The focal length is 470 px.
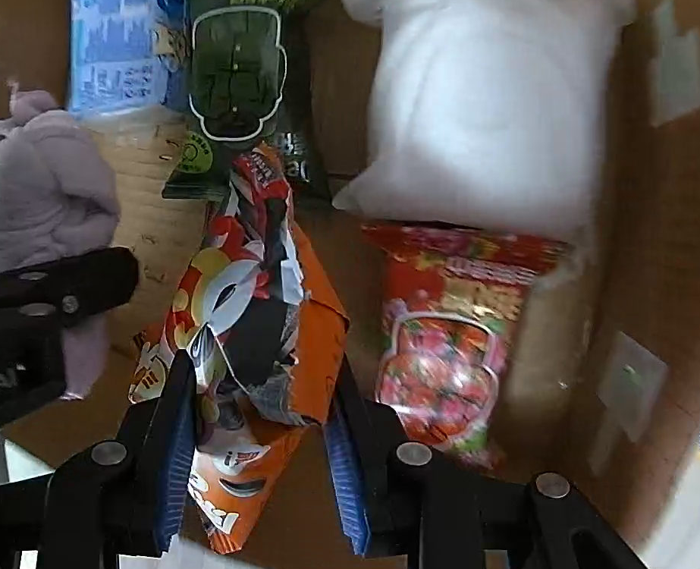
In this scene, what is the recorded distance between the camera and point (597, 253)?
0.188m

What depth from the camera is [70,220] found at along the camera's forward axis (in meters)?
0.121

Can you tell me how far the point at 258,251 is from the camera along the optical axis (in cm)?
10.6

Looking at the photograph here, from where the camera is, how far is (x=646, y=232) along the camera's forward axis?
0.153 metres

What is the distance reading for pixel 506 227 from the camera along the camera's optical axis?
16.1 centimetres

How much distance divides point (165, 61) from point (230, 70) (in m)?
0.046

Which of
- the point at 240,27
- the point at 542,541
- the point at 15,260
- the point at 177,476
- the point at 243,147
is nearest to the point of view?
the point at 542,541

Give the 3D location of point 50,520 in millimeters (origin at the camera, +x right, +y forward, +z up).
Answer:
(-41, 51, -36)

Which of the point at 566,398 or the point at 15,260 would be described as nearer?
the point at 15,260

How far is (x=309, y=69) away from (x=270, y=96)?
0.094 feet

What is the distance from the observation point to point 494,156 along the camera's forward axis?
0.472ft

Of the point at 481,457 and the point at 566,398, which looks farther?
the point at 566,398

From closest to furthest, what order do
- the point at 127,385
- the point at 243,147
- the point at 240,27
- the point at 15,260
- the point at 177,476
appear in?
the point at 177,476 → the point at 15,260 → the point at 240,27 → the point at 243,147 → the point at 127,385

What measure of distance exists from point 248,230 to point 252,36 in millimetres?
96

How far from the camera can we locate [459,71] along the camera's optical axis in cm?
13.9

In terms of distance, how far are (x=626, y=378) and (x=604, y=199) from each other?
0.257 feet

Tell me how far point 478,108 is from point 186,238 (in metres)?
0.154

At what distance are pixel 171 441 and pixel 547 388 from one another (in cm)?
17.6

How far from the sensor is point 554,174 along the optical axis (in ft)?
0.462

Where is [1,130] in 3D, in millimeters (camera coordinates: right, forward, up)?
(-110, 113, 49)

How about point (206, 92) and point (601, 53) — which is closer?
point (601, 53)

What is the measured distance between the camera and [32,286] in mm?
90

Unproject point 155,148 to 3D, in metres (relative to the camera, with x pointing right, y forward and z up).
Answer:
(-0.099, 0.220, 0.071)
